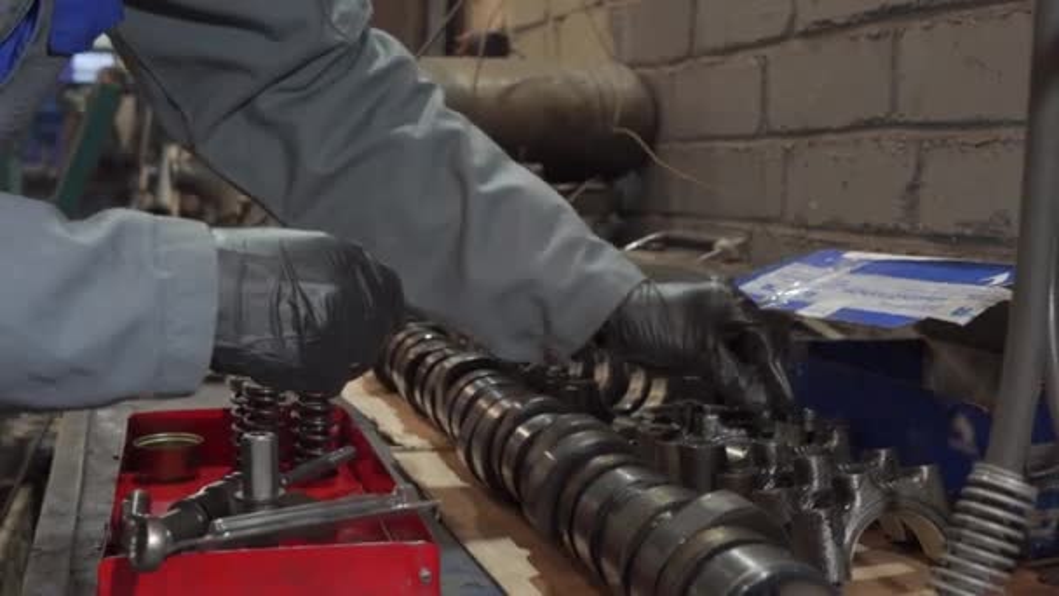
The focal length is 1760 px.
the valve spring located at (x=258, y=413), width 1.3 inches
Estimate the black rubber glove located at (x=300, y=309)'s real width, not how big it looks in the image. 4.0 inches
At what distance from the camera does the black rubber glove located at (x=300, y=309) appear? 38.9 inches
Tell me the distance from the viewpoint to the valve spring located at (x=258, y=413). 47.0 inches
